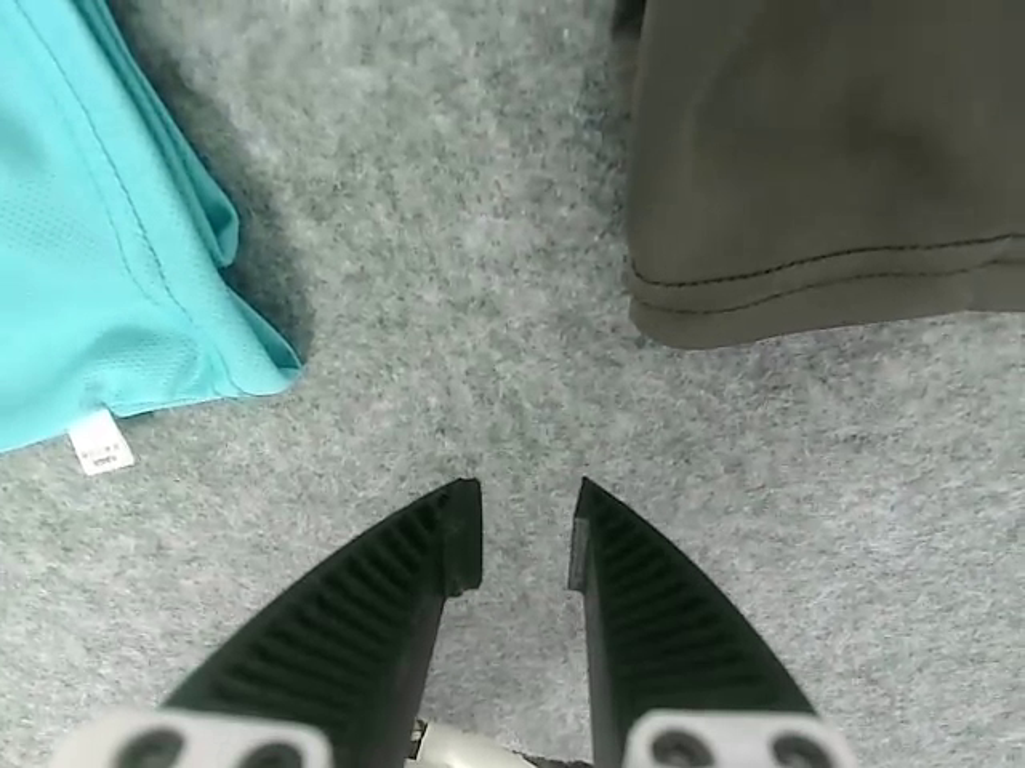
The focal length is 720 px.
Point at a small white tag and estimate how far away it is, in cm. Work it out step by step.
Pixel: (101, 448)
Endpoints: (85, 417), (111, 469)
Span in the image = sqrt((111 - 85)**2 + (469 - 417)**2) = 58 px
Real span ~ 1.5 cm
Depth = focal length * real span / span in the image = 720 * 1.5 / 58 = 18.6 cm
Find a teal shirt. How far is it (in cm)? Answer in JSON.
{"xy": [122, 320], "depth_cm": 16.9}
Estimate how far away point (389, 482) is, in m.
0.195
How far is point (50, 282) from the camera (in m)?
0.162
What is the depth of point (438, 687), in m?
0.235
